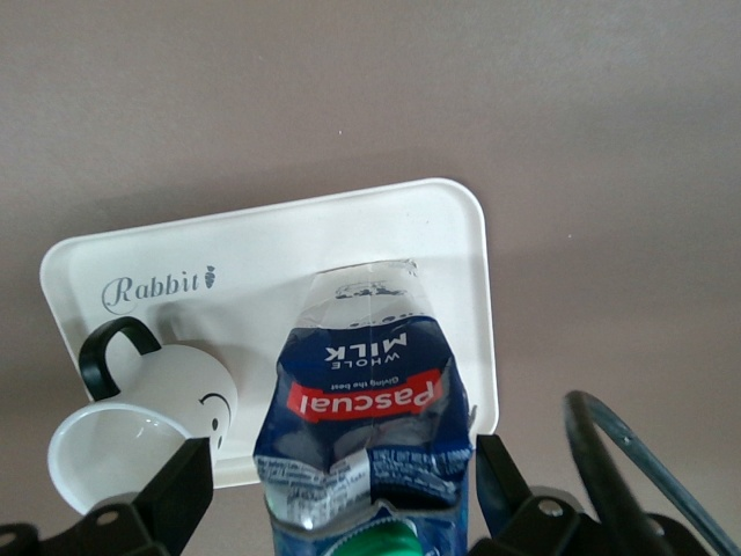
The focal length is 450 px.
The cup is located 9.2 inches from the end effector's fingertips.
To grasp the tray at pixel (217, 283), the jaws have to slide left.
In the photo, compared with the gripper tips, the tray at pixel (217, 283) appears higher.
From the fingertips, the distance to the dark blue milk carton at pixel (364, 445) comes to 1.5 inches.
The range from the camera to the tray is 12.5 inches.
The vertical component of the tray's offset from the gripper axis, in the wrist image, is 1.5 inches up.
